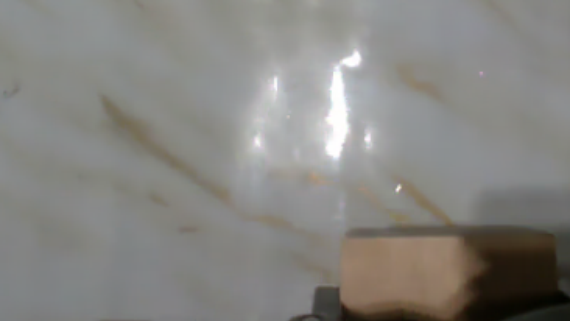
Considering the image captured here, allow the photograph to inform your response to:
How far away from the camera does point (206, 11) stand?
0.40 metres

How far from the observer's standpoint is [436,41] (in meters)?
0.38

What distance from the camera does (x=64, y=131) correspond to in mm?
409

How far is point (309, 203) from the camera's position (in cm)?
38.7

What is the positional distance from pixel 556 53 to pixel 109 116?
248mm

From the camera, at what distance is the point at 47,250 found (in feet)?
1.35

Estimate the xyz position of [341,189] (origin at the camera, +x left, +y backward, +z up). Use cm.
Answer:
(-3.1, -38.4, -1.6)

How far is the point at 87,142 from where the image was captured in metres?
0.41

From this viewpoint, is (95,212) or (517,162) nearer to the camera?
(517,162)

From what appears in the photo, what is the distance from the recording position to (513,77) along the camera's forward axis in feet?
1.21

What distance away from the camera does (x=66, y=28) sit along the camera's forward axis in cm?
40.9

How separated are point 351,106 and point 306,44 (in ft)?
0.14

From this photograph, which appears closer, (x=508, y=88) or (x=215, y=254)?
(x=508, y=88)

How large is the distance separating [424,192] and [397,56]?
75 mm

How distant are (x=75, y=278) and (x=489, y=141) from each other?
0.24m

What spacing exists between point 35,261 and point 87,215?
0.132ft

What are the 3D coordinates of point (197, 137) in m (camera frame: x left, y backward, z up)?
(0.049, -0.397, 0.013)

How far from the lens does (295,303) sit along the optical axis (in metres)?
0.39

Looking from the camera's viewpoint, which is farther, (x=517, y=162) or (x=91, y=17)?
(x=91, y=17)

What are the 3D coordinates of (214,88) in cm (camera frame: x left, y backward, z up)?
(4.0, -39.5, 4.1)
